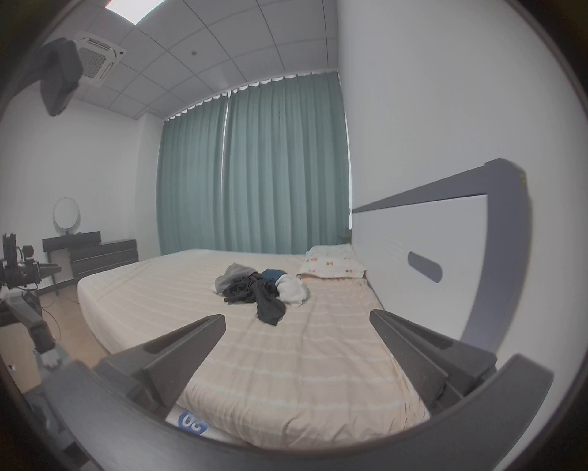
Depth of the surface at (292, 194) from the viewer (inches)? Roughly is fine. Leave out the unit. 75
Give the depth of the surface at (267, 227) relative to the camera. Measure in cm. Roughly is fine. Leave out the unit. 201
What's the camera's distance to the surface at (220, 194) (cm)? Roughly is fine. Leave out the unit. 209
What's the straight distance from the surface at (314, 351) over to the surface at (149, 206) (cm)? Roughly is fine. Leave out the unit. 338
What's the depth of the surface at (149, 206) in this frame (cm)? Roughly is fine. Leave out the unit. 226
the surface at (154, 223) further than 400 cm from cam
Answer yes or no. no
